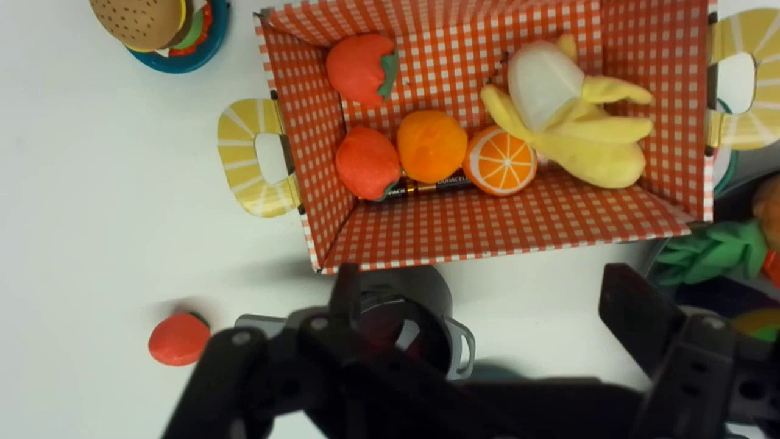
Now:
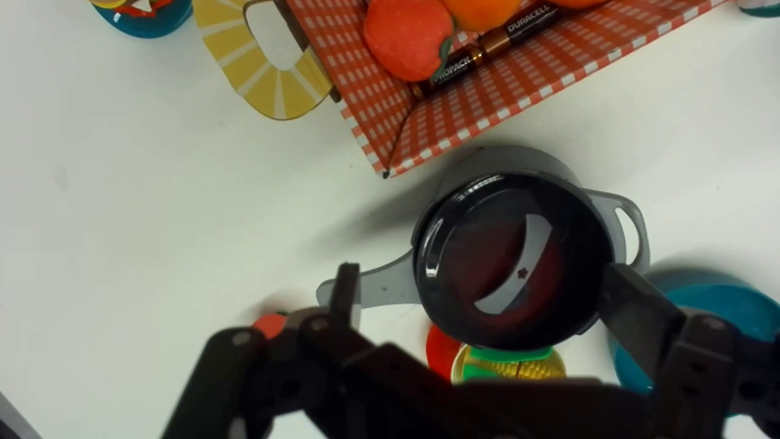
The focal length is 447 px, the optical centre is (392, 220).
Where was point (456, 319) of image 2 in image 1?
hidden
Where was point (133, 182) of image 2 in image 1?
[93, 169]
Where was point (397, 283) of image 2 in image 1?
hidden
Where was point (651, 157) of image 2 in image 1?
[502, 290]
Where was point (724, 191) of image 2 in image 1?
[539, 326]
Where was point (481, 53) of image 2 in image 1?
[414, 189]
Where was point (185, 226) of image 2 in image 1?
[130, 220]
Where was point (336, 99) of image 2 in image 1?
[301, 212]
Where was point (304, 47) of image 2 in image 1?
[291, 172]
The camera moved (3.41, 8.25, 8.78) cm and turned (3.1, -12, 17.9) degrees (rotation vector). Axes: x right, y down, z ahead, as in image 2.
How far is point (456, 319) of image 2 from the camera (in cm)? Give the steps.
In image 1: hidden, so can't triangulate
Depth ≈ 27.8 cm
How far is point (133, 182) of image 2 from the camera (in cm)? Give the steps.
In image 1: (93, 169)
Lens distortion: small
Corrected for the turn = (93, 169) rotated by (-3.1, 12, -17.9) degrees = (215, 268)
Shift in y = 268 − 182 = 86 px
Pixels from centre = 268 − 220 = 48 px
Depth = (focal length × move down − pixels from centre × move ahead) ÷ shift = (447 × 8.25 − 48 × 8.78) ÷ 86 = (3687.75 − 421.44) ÷ 86 = 3266.31 ÷ 86 = 38.0 cm
